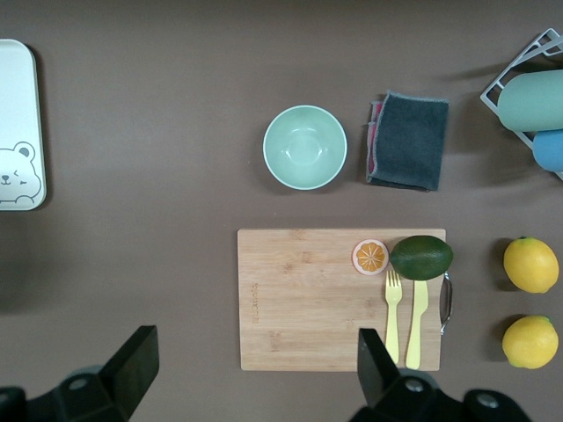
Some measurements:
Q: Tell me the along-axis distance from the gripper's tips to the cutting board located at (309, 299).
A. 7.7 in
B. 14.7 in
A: B
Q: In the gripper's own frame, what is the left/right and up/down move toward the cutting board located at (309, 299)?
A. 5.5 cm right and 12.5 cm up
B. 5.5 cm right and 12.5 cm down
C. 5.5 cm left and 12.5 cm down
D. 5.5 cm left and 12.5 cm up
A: B
